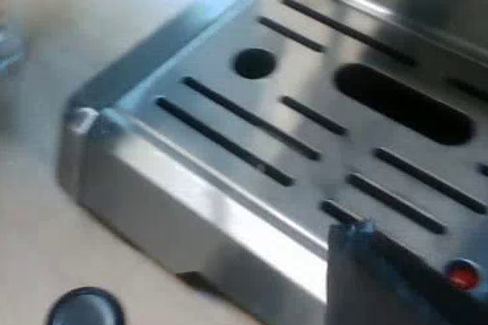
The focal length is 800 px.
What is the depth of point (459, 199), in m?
0.273
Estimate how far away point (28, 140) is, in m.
0.387
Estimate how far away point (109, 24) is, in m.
0.440
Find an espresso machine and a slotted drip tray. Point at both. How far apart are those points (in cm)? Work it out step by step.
Espresso machine: at (313, 148), depth ≈ 29.3 cm
Slotted drip tray: at (304, 116), depth ≈ 30.5 cm
Difference across the image ≈ 1.2 cm
Depth difference = 30.5 - 29.3 = 1.2 cm
Total distance = √(difference across the image² + depth difference²) = √(1.2² + 1.2²) = 1.7 cm
